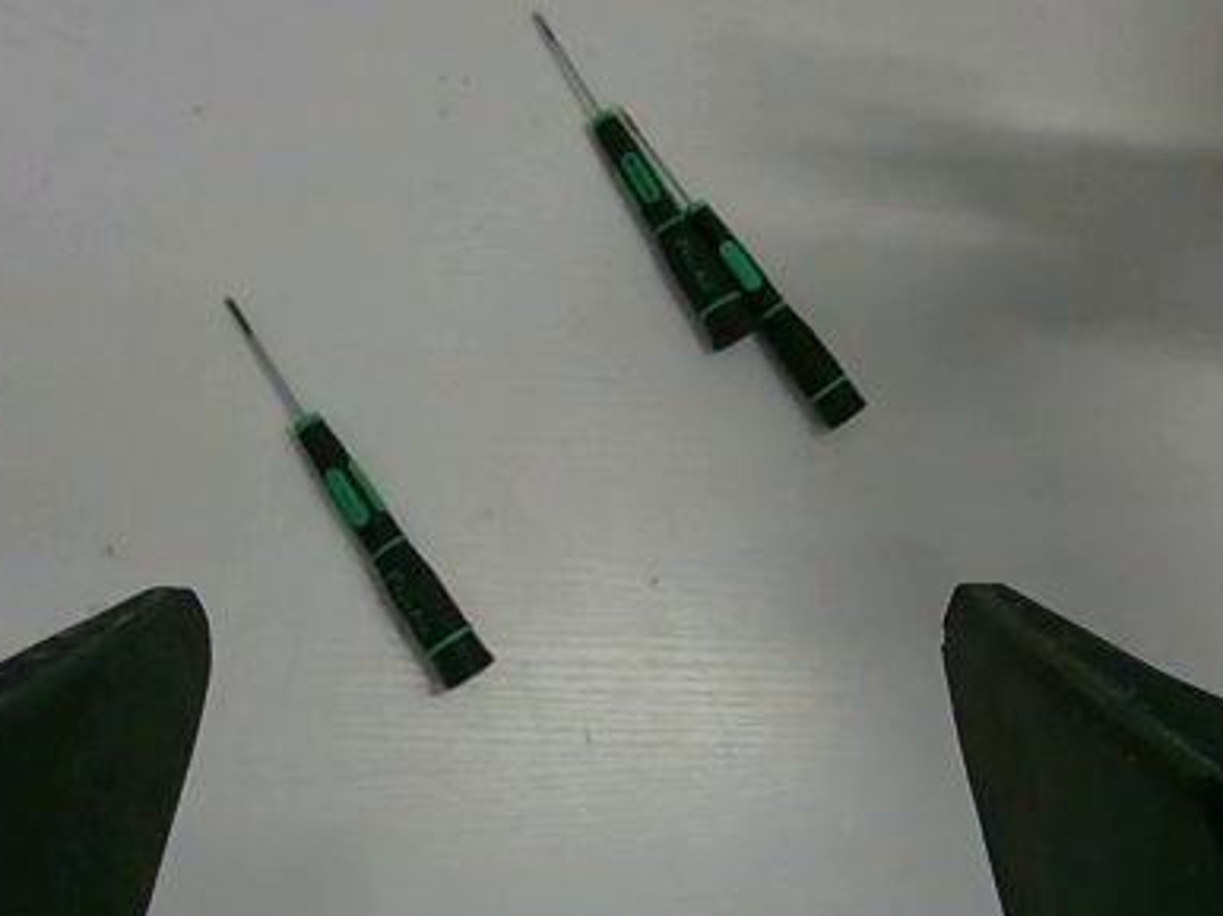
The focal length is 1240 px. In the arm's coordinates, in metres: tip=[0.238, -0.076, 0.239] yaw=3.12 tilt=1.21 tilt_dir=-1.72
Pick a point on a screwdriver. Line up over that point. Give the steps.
Screwdriver: at (416, 597)
Going straight down, the gripper lands at: (363, 761)
Error right in the picture ≈ 0.013 m
Error up in the picture ≈ 0.048 m
Picture right, in the arm's axes = (cos(yaw), sin(yaw)) = (cos(3.12), sin(3.12)) = (-1.000, 0.022)
Picture up, in the arm's axes = (-sin(yaw), cos(yaw)) = (-0.022, -1.000)
Move = error right × picture right + error up × picture up = 0.013 × (-1.000, 0.022) + 0.048 × (-0.022, -1.000) = (-0.014, -0.048) m
New position = tip + move = (0.238, -0.076) + (-0.014, -0.048) = (0.224, -0.124) m
Distance to move = √((-0.014)² + (-0.048)²) = 0.050 m
Lined up to begin with (within 0.02 m)? 0.050 ≥ 0.02, so no
